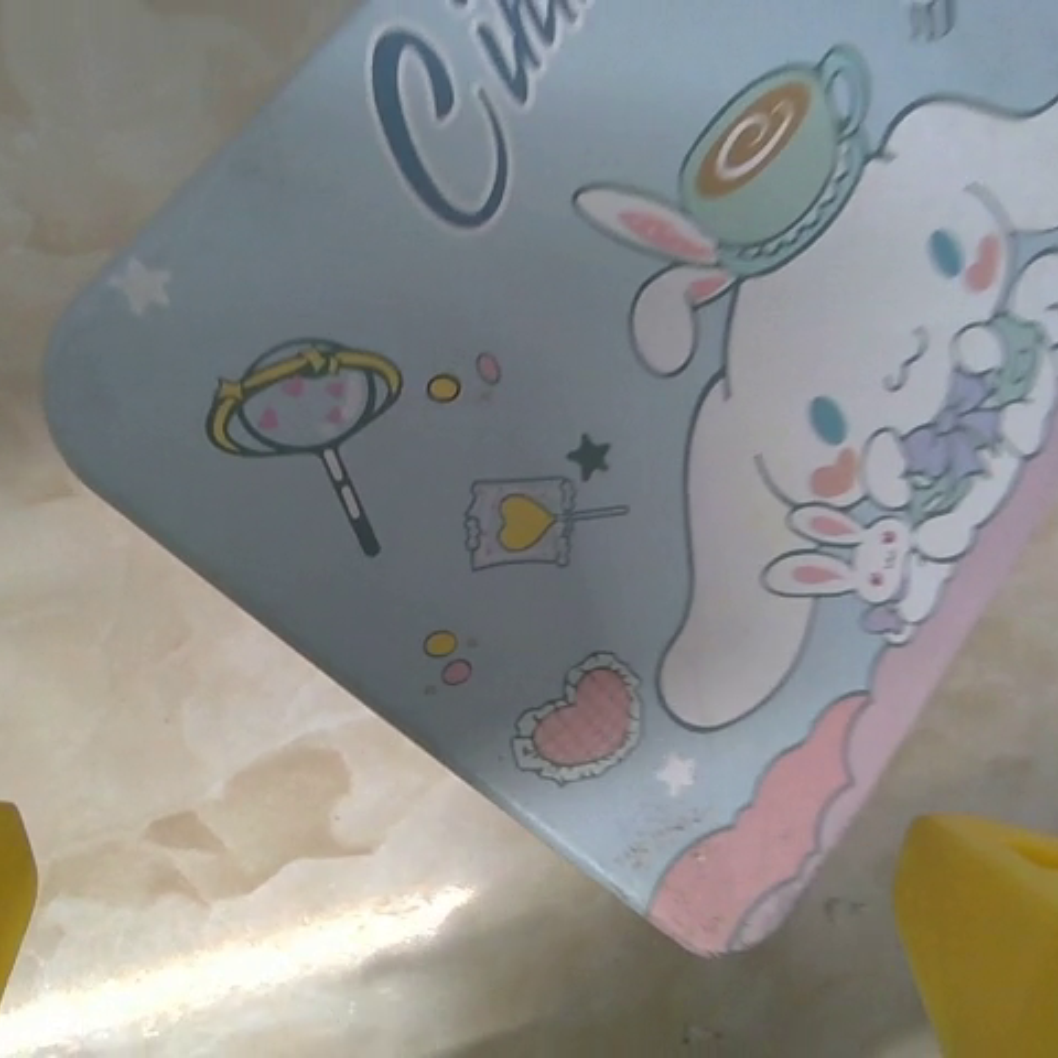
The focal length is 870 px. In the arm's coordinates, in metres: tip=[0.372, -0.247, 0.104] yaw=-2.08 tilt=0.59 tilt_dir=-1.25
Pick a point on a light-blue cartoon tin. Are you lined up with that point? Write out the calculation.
Light-blue cartoon tin: pixel (649, 441)
Where the gripper would land: (285, 693)
Error right in the picture ≈ 0.031 m
Error up in the picture ≈ 0.046 m
Picture right, in the arm's axes = (cos(yaw), sin(yaw)) = (cos(-2.08), sin(-2.08)) = (-0.487, -0.873)
Picture up, in the arm's axes = (-sin(yaw), cos(yaw)) = (0.873, -0.487)
Move = error right · picture right + error up · picture up = 0.031 · (-0.487, -0.873) + 0.046 · (0.873, -0.487) = (0.025, -0.049) m
Goal = tip + move = (0.372, -0.247) + (0.025, -0.049) = (0.397, -0.296) m
Distance to move = √(0.025² + (-0.049)²) = 0.055 m
Lined up (within 0.02 m)? 0.055 ≥ 0.02, so no
